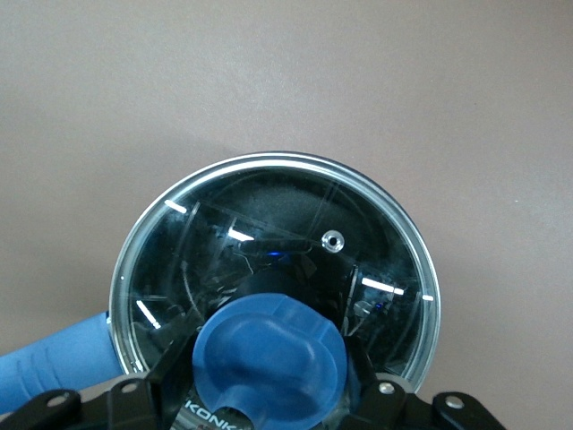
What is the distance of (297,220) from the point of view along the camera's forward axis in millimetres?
188

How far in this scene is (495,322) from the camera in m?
0.284

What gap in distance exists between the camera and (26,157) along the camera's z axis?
0.255 metres

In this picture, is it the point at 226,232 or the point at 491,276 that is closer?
the point at 226,232

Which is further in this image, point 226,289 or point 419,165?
point 419,165

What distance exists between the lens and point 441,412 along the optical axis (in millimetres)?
98

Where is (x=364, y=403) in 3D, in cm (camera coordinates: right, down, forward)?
(2.3, 5.5, 10.3)

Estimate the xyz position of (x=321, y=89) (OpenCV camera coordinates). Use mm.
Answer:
(24, -94, 252)

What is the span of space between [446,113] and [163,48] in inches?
8.31

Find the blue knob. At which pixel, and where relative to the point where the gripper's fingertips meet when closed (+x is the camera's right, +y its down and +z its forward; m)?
(269,358), offset (0.003, -0.010, -0.034)

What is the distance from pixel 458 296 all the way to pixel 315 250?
16.1 centimetres

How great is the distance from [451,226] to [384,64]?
13.2cm

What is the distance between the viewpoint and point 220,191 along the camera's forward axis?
179 mm

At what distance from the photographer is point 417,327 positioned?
179mm

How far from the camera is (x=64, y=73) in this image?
0.247m

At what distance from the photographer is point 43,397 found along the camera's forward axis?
102 mm

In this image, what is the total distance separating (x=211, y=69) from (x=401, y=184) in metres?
0.164

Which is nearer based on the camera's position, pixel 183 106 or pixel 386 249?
pixel 386 249
